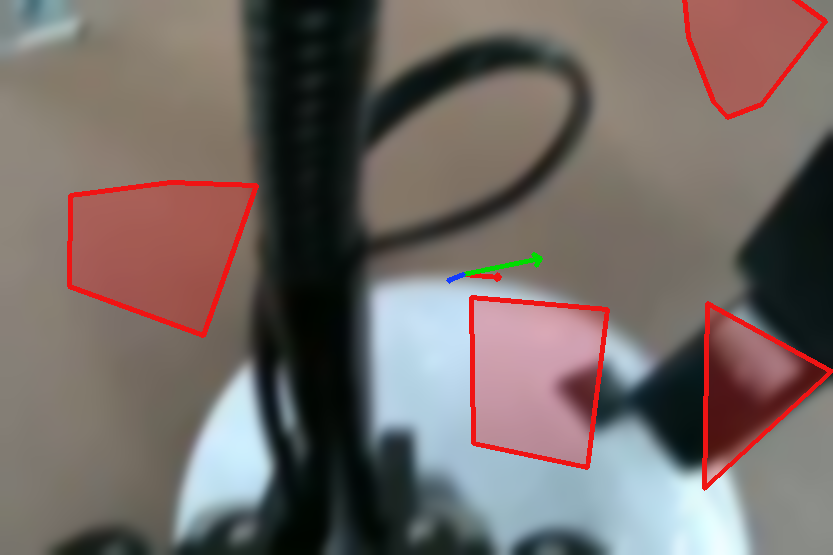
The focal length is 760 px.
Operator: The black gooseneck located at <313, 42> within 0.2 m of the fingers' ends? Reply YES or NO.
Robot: YES
